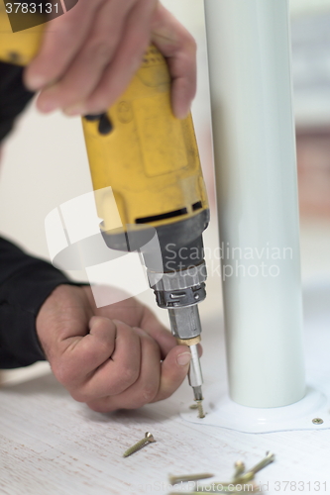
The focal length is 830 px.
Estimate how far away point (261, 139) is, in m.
0.53
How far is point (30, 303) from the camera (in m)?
0.63
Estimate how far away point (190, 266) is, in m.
0.53
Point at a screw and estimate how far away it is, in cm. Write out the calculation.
Pixel: (188, 477)
Edges: (168, 480), (213, 474)
Size in pixels = √((213 - 168)² + (480 - 474)²) = 45 px
Actual size ≈ 2.7 cm
Depth = focal length · actual size / size in pixels = 830 · 2.7 / 45 = 49.8 cm
